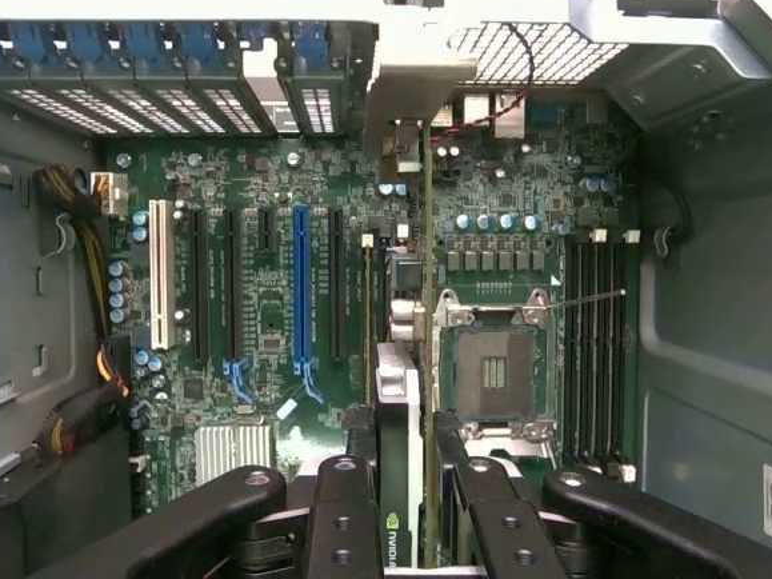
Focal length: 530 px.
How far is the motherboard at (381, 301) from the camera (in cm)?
32.1
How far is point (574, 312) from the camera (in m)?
0.319
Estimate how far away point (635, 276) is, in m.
0.322
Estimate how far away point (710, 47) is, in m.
0.187
